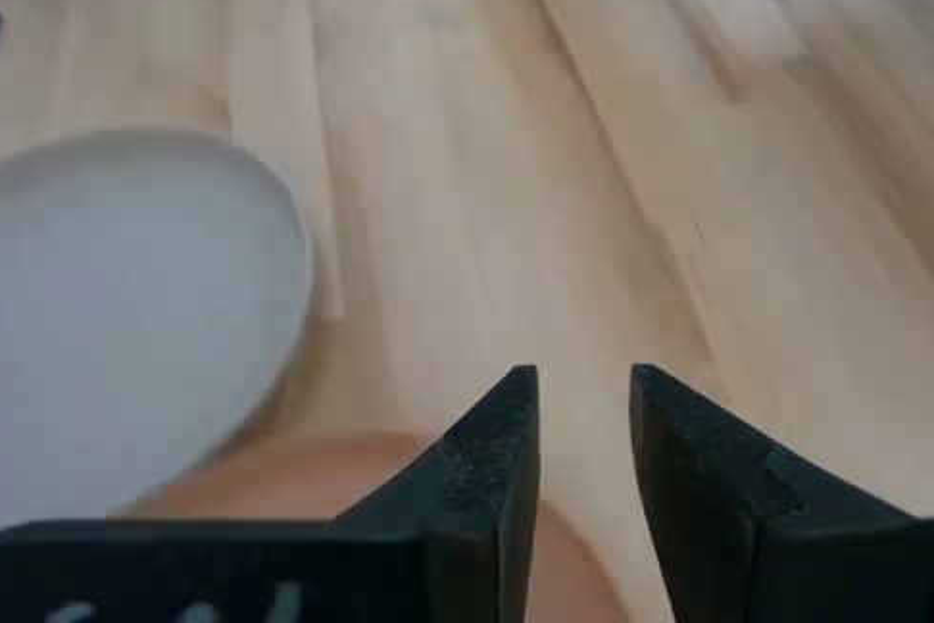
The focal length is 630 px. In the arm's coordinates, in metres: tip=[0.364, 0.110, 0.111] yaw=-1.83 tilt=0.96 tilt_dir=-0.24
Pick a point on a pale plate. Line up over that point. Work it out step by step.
Pale plate: pixel (120, 266)
Going straight down, the gripper lands at: (575, 541)
Gap right in the image ≈ -0.193 m
Gap up in the image ≈ 0.111 m
Image right, in the arm's axes = (cos(yaw), sin(yaw)) = (cos(-1.83), sin(-1.83)) = (-0.256, -0.967)
Image up, in the arm's axes = (-sin(yaw), cos(yaw)) = (0.967, -0.256)
Move = gap right · image right + gap up · image up = -0.193 · (-0.256, -0.967) + 0.111 · (0.967, -0.256) = (0.157, 0.158) m
Goal = tip + move = (0.364, 0.110) + (0.157, 0.158) = (0.521, 0.268) m
Distance to move = √(0.157² + 0.158²) = 0.223 m
Lined up to begin with (within 0.02 m)? 0.223 ≥ 0.02, so no
